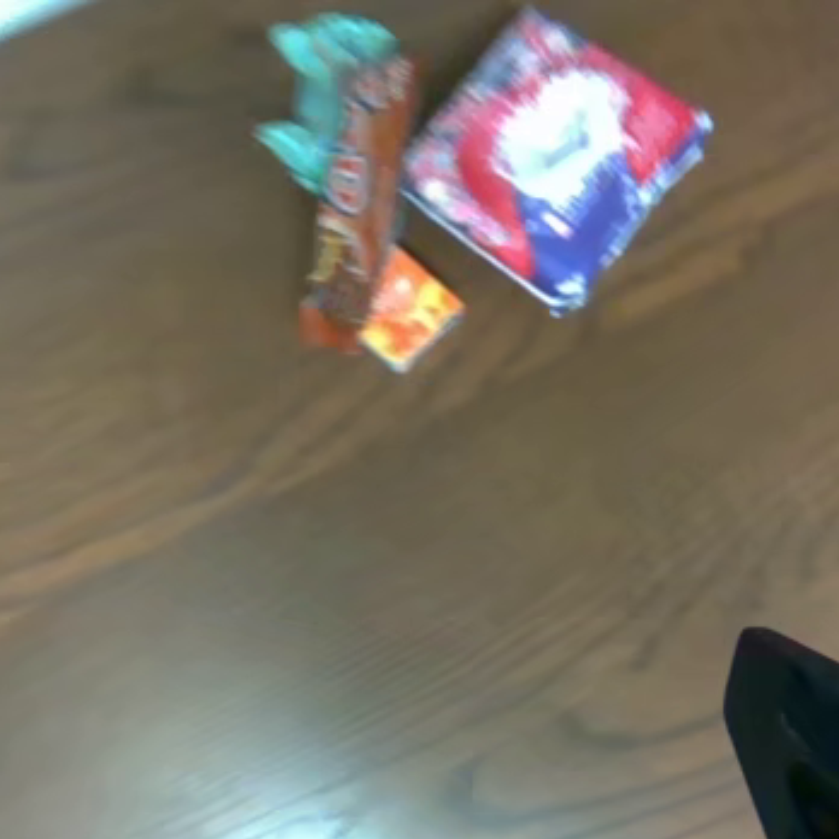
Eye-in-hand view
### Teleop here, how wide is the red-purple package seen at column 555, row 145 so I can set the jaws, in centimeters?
12.4 cm

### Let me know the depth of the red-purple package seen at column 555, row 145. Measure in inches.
16.5 in

